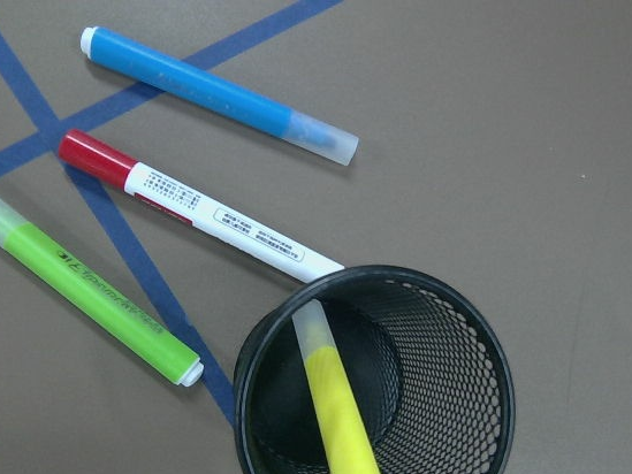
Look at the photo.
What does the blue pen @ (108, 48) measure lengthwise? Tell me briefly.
Best guess, 5.2 inches.

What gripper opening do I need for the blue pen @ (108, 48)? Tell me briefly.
Around 0.6 inches across.

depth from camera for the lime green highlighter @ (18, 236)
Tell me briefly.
That's 8.7 inches.

